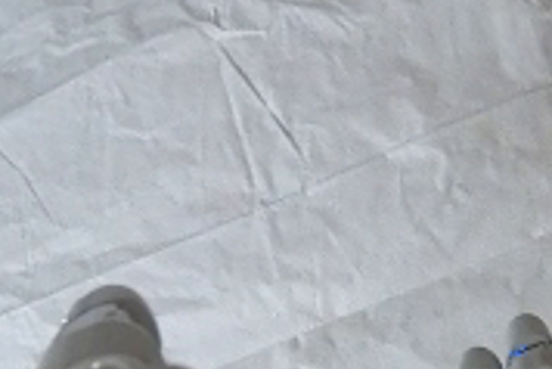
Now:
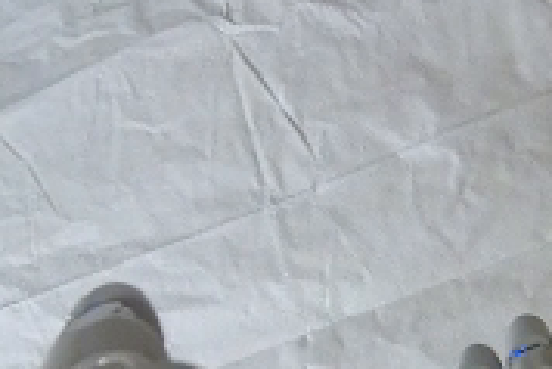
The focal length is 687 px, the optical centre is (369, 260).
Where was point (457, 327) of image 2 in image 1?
[446, 325]
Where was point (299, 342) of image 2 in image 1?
[291, 343]
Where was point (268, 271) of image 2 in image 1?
[259, 273]
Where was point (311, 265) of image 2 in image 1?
[302, 266]
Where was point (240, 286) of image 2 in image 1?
[232, 289]
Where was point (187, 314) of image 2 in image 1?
[181, 317]
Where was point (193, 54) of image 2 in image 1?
[183, 60]
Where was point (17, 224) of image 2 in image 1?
[12, 232]
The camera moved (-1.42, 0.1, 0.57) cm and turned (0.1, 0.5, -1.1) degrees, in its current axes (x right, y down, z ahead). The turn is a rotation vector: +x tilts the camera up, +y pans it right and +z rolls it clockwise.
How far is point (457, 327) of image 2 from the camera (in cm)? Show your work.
Same point in image 1: (446, 325)
Lens distortion: small, but non-square pixels can throw off triangulation
Estimated depth: about 58.1 cm
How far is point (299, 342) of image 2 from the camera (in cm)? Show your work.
Same point in image 1: (291, 343)
Lens distortion: small, but non-square pixels can throw off triangulation
Estimated depth: about 61.1 cm
